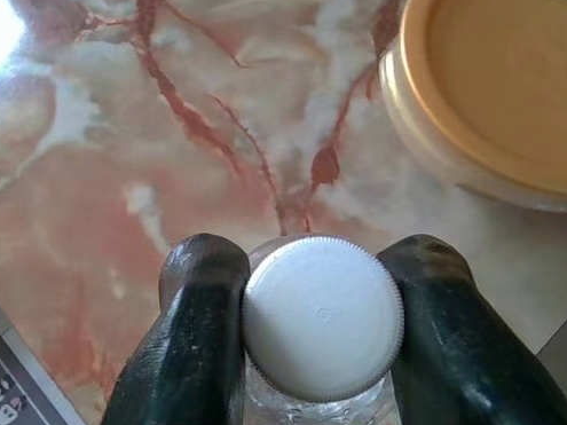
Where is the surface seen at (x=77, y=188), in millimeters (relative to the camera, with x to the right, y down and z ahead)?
(-103, -12, 233)

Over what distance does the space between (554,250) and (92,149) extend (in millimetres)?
225

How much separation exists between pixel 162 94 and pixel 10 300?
0.126 metres

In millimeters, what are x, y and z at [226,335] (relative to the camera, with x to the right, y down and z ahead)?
(-8, 18, 67)

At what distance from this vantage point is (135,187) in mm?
230

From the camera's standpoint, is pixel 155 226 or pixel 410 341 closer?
pixel 410 341

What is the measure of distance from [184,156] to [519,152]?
5.87 inches

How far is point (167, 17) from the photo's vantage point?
0.267m

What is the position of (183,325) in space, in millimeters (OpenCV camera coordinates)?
(-14, 16, 66)

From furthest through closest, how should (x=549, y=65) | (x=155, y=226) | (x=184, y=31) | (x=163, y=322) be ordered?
(x=184, y=31), (x=155, y=226), (x=549, y=65), (x=163, y=322)

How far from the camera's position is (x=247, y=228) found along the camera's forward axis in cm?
21.8

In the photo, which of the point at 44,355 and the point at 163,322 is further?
the point at 44,355

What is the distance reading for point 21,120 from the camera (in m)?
0.251

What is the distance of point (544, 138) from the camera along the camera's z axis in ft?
0.581

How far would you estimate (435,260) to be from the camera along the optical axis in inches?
3.31

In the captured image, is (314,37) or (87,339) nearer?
(87,339)

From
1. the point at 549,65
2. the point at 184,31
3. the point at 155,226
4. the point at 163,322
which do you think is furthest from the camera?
the point at 184,31

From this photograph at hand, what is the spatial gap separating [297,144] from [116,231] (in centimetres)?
9.7

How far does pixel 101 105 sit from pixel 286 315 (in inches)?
8.29

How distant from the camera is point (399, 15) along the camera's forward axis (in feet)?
0.849

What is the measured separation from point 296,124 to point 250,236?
62mm

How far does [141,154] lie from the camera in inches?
9.33

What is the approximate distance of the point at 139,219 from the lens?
0.735ft
